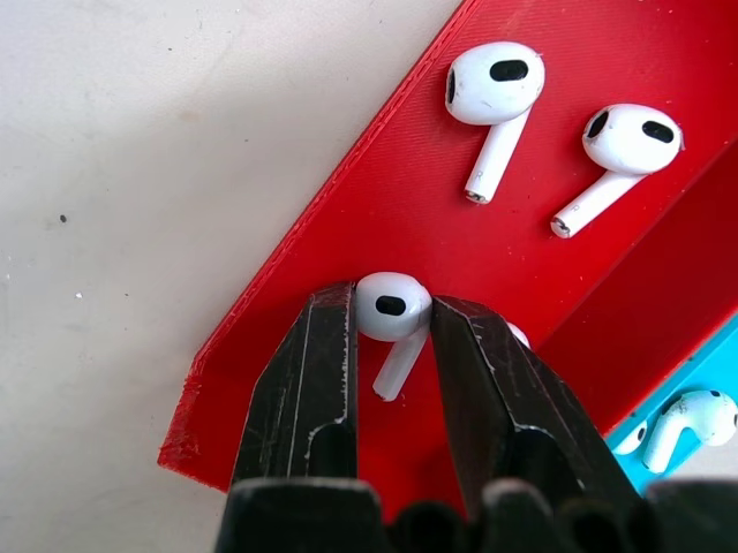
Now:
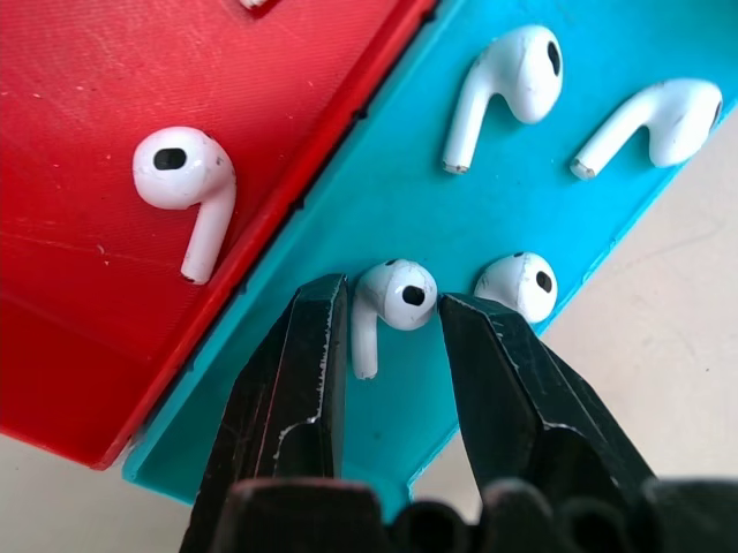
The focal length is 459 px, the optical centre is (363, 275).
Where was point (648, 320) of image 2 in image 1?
out of view
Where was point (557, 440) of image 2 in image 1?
on the gripper
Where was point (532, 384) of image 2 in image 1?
on the gripper
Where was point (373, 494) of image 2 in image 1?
on the gripper
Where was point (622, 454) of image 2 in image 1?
on the gripper
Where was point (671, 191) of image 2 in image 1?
out of view
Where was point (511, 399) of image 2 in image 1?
on the gripper
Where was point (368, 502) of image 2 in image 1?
on the gripper
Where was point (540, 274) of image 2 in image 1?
[733, 417]
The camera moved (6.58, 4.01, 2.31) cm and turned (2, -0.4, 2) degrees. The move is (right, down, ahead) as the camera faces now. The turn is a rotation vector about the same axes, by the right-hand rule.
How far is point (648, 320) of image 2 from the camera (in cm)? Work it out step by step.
In image 1: out of view, so can't triangulate
Estimated depth ≈ 11.9 cm
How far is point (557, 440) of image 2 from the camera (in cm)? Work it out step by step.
In image 1: it moves with the camera, so can't triangulate
Estimated depth ≈ 6.0 cm
